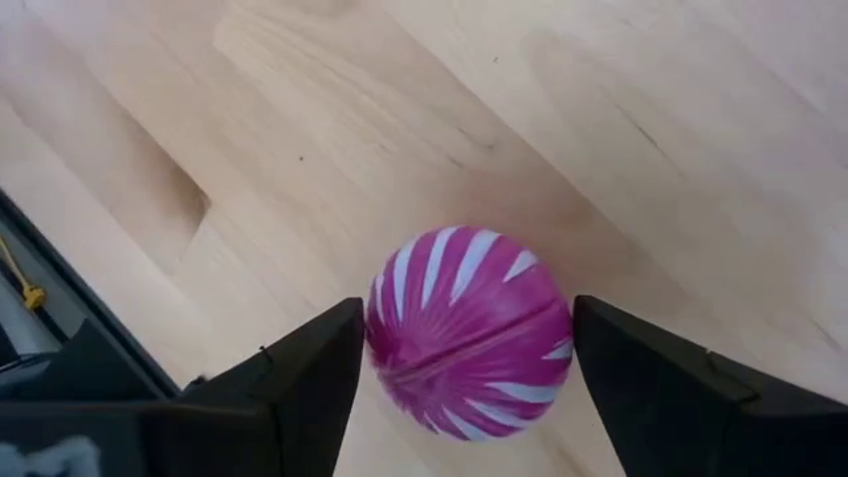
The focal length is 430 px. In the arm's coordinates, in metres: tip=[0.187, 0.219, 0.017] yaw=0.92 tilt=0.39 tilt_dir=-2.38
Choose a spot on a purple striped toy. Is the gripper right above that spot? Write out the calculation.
Purple striped toy: pixel (469, 317)
Going straight down, the gripper lands at: (467, 315)
Gap right in the picture ~ 0.005 m
Gap up in the picture ~ 0.007 m
Picture right, in the arm's axes = (cos(yaw), sin(yaw)) = (cos(0.92), sin(0.92)) = (0.606, 0.796)
Picture up, in the arm's axes = (-sin(yaw), cos(yaw)) = (-0.796, 0.606)
Move = gap right * picture right + gap up * picture up = 0.005 * (0.606, 0.796) + 0.007 * (-0.796, 0.606) = (-0.003, 0.008) m
New position = tip + move = (0.187, 0.219) + (-0.003, 0.008) = (0.184, 0.227) m
Length of the move = sqrt((-0.003)**2 + 0.008**2) = 0.009 m
Lined up (within 0.02 m)? 0.009 < 0.02, so yes
